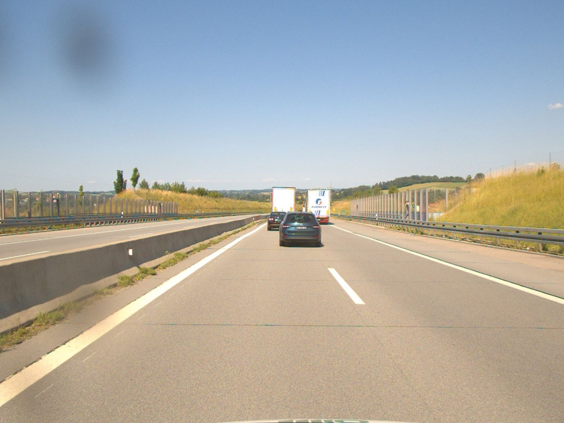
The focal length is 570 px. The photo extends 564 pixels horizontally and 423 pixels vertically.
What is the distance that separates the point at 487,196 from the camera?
39578 millimetres

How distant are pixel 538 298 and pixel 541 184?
967 inches

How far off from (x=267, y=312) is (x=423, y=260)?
10.4 metres

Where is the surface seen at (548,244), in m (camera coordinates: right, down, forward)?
(10.68, 1.26, 22.59)

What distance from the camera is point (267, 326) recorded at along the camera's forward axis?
749 centimetres

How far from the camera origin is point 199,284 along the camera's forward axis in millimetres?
11621

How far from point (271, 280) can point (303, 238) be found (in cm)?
1007

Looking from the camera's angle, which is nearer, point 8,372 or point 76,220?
point 8,372

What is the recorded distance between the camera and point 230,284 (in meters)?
11.8

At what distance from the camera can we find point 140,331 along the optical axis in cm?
714

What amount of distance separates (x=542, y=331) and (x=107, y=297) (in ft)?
22.5

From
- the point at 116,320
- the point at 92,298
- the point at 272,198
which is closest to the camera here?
the point at 116,320

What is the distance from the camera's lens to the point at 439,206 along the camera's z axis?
4773 cm

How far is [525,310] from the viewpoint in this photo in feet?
29.2

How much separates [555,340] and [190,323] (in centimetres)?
463

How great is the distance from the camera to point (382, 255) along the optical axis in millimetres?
19710

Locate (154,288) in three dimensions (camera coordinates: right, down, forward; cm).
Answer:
(-244, 141, 1098)

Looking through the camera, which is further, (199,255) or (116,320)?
(199,255)

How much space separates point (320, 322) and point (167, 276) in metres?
6.14

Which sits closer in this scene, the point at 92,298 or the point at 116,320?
the point at 116,320

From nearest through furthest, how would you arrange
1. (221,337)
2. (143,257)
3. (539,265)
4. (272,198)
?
(221,337)
(143,257)
(539,265)
(272,198)

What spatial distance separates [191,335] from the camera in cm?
702

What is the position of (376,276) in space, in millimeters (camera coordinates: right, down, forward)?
(2249, 1464, 13424)
